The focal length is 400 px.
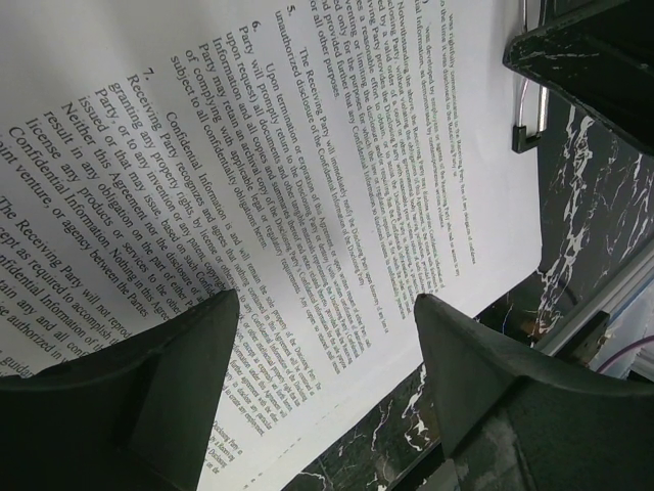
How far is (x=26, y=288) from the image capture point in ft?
0.358

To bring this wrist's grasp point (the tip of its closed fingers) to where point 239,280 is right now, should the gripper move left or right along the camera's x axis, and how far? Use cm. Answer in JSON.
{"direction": "left", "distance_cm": 3.2}

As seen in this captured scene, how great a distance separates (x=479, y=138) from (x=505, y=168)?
34 millimetres

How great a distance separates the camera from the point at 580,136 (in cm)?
26.5

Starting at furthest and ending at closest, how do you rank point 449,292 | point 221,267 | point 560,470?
1. point 449,292
2. point 221,267
3. point 560,470

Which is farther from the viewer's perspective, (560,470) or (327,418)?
(327,418)

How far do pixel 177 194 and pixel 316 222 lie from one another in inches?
2.21

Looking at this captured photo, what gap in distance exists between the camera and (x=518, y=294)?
0.306 m

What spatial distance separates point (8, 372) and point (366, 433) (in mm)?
200

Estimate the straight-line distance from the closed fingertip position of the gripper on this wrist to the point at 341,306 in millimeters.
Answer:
42

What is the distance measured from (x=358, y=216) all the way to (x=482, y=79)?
0.287ft

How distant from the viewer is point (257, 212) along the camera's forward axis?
14.3 centimetres

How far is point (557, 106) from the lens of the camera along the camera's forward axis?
0.767ft

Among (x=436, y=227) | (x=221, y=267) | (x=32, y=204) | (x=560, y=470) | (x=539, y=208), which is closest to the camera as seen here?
(x=560, y=470)

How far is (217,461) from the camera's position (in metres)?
0.182

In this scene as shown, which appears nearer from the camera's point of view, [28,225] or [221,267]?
[28,225]

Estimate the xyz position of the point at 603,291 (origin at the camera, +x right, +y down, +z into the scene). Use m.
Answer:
(0.304, 0.046, 0.435)

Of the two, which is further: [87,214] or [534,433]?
[87,214]

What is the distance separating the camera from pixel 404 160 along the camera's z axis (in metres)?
0.174

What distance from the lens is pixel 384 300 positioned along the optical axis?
20.6cm

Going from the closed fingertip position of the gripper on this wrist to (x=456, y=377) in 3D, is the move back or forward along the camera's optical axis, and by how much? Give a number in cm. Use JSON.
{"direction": "back", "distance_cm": 4.6}

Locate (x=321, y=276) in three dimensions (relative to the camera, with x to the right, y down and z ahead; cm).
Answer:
(-0.3, 1.2, 17.4)

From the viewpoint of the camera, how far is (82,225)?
0.112 metres

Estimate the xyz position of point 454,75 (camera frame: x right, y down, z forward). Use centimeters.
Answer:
(5.4, -7.5, 17.1)

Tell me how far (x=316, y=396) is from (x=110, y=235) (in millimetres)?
132

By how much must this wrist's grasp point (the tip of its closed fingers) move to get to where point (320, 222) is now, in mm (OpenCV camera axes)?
(-1, -30, 13)

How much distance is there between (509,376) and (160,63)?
0.114 metres
